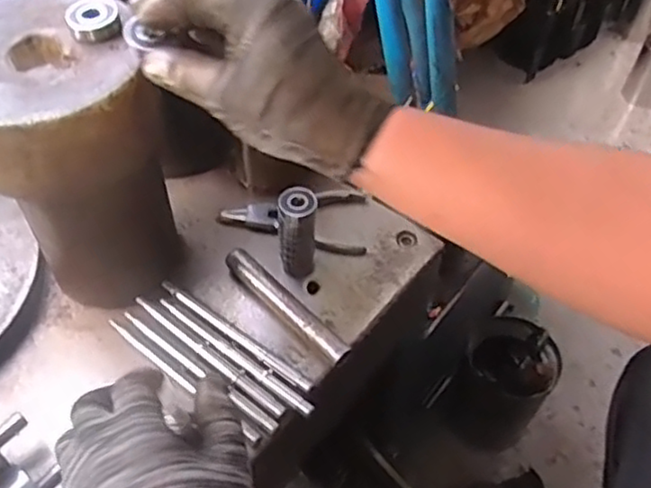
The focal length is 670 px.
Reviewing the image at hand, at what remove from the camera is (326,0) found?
867mm

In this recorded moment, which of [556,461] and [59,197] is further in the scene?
[556,461]

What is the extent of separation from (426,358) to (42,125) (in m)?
0.706

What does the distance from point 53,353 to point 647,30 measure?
5.087 feet

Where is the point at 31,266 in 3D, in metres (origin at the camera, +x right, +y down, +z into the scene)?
(-0.257, 0.021, 0.572)

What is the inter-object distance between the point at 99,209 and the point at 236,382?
0.169m

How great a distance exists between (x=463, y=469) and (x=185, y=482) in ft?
2.203

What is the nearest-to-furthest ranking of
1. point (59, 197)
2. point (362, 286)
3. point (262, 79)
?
1. point (262, 79)
2. point (59, 197)
3. point (362, 286)

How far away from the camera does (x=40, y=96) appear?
41.1cm

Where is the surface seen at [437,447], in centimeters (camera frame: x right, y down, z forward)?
(15.7, 29.0, 95.2)

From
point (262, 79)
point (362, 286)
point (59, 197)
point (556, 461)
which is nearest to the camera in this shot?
point (262, 79)

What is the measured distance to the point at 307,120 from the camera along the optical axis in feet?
1.245

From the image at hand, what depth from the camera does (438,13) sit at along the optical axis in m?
0.637

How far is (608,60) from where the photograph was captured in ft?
5.139

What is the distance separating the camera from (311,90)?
0.375 meters

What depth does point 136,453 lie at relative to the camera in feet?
1.181

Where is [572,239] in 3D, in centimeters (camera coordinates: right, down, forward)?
(13.8, -0.2, 38.1)

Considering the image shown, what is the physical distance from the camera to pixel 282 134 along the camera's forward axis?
38.3cm

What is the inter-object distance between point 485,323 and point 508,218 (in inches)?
20.94

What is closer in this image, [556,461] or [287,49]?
[287,49]

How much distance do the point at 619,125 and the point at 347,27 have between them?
0.806 metres

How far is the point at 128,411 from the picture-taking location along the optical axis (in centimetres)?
37.7

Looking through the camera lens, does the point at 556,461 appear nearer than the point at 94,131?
No
